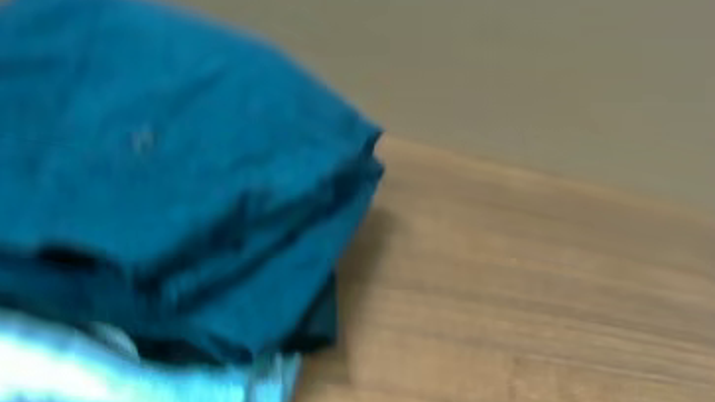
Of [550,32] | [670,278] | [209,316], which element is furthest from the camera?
[550,32]

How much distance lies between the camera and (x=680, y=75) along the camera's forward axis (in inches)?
21.42

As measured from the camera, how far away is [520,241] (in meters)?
0.487

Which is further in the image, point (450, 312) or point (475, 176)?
point (475, 176)

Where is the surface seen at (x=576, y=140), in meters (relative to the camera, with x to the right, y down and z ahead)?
(0.209, -0.058, 0.593)

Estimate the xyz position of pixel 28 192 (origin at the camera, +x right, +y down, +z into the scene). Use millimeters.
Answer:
(-152, -3, 326)

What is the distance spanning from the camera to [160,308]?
0.287m

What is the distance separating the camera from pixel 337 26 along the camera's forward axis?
0.581 metres

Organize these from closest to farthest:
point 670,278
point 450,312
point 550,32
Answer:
point 450,312
point 670,278
point 550,32

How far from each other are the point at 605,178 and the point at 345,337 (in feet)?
1.187

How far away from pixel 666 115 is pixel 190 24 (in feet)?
1.352

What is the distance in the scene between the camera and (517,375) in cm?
35.7

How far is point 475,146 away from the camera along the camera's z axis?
61.3 centimetres

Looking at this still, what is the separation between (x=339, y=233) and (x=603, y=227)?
270 millimetres

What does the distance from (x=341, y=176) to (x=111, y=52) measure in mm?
166

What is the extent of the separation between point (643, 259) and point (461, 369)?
0.231m

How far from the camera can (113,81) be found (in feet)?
1.352

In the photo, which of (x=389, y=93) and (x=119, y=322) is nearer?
(x=119, y=322)

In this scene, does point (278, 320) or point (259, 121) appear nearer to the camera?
point (278, 320)

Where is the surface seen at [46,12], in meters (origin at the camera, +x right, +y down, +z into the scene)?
(-0.193, -0.117, 0.442)

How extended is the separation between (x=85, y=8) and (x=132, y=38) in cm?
4.1

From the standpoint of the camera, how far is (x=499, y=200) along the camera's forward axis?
21.24 inches

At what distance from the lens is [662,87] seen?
55.2 cm
